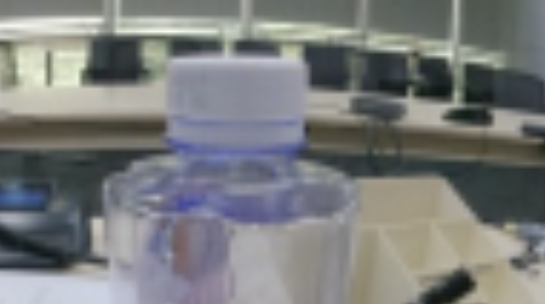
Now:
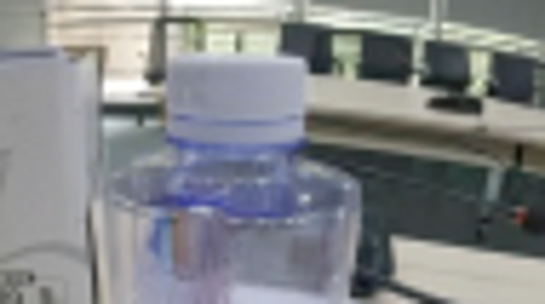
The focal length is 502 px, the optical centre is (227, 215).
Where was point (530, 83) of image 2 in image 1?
[344, 70]
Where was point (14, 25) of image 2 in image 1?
out of view
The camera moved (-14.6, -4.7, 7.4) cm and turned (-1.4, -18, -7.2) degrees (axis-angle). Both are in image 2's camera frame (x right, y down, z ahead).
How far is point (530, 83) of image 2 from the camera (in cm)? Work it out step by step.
Same point in image 1: (344, 70)
Lens distortion: too large to triangulate
Depth: about 414.9 cm
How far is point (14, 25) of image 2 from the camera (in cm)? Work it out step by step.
Same point in image 1: out of view, so can't triangulate
Depth: about 426.9 cm
